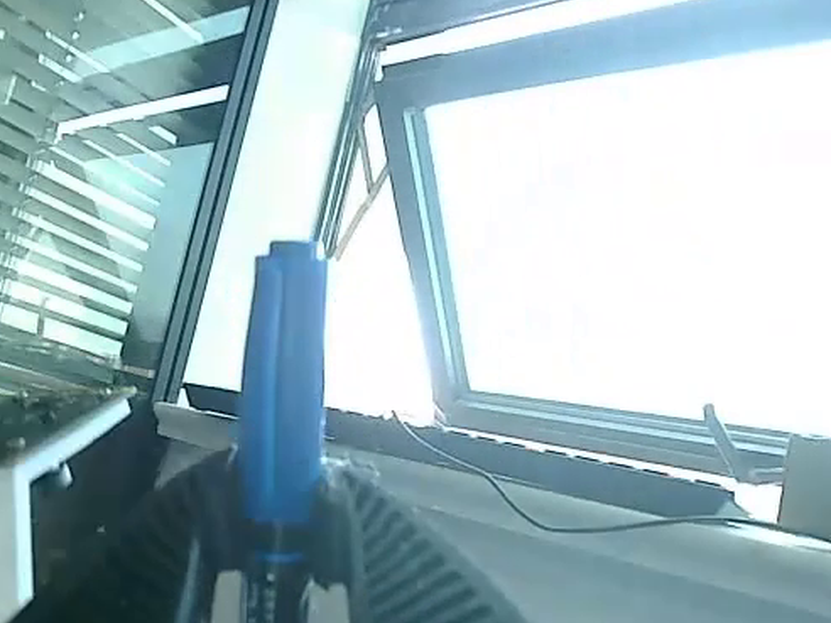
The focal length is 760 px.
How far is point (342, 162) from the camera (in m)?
0.902
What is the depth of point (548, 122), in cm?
78.7
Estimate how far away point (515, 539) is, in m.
0.501
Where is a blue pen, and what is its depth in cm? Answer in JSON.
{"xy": [281, 422], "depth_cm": 11.6}
